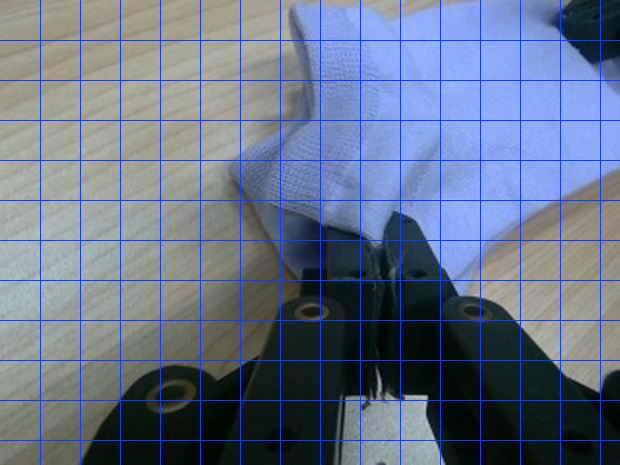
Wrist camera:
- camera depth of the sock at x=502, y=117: 14.0 cm
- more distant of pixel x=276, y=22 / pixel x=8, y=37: pixel x=276, y=22
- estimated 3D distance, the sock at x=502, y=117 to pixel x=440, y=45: 3.5 cm
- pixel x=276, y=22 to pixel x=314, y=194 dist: 9.1 cm
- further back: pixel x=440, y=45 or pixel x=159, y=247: pixel x=440, y=45
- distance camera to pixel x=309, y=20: 10.8 cm
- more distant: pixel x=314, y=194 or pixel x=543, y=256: pixel x=543, y=256
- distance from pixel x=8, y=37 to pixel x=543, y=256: 18.2 cm
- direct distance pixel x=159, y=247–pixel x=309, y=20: 7.1 cm
